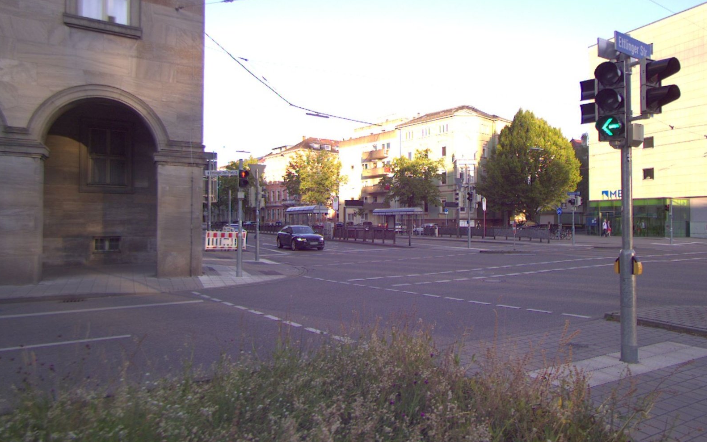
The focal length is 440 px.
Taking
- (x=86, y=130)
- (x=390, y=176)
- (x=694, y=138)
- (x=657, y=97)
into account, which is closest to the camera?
(x=657, y=97)

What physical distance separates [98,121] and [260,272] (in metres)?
7.46

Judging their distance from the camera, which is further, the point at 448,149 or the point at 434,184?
the point at 448,149

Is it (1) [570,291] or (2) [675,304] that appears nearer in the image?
(2) [675,304]

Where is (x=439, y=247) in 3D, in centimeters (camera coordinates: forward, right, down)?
(2402, 480, 139)

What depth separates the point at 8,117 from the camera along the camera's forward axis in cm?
1140

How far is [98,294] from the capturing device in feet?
34.5

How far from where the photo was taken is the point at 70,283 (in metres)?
11.2

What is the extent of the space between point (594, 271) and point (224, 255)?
574 inches

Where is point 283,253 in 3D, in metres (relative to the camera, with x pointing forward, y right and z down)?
(22.70, -3.53, 1.58)

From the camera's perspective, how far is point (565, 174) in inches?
2047

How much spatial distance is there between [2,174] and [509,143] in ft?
175

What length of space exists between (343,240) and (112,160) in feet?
60.6

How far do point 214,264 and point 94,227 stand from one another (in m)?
4.03

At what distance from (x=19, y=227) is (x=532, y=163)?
5042cm

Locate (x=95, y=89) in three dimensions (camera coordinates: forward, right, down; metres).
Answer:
(12.15, -6.86, -3.39)

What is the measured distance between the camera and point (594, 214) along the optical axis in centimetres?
4736

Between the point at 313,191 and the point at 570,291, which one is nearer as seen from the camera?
the point at 570,291

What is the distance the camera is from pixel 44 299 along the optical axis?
986 centimetres

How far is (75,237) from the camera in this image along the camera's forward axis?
14988mm

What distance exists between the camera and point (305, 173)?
249 ft

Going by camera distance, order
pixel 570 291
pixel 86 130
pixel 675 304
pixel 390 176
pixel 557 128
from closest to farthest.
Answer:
1. pixel 675 304
2. pixel 570 291
3. pixel 86 130
4. pixel 557 128
5. pixel 390 176

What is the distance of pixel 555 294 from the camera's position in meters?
9.21
